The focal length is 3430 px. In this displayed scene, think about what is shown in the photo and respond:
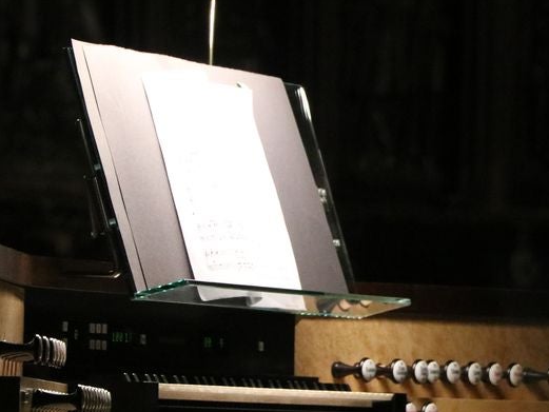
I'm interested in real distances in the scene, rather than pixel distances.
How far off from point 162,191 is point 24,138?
4.52 metres

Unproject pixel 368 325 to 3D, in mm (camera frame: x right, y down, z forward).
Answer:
(261, 332, 9548)

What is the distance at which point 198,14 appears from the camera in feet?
42.3

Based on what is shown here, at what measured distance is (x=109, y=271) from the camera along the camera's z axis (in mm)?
7583

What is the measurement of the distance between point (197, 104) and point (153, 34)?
428 cm

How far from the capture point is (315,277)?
323 inches

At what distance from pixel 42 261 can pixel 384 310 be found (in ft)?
3.74

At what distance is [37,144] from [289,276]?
13.9ft

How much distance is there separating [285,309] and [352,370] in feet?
4.40

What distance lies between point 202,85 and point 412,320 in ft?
5.06

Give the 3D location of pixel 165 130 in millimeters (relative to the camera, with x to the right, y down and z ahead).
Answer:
(-252, -176, 7981)

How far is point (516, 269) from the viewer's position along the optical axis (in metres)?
13.1

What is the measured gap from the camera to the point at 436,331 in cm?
979

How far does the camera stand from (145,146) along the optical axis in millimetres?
7795

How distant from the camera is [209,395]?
7708 millimetres

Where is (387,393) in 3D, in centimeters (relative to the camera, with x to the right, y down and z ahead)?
(30, 49, 904)

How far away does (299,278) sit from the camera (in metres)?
8.14

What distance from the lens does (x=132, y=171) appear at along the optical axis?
7635 mm
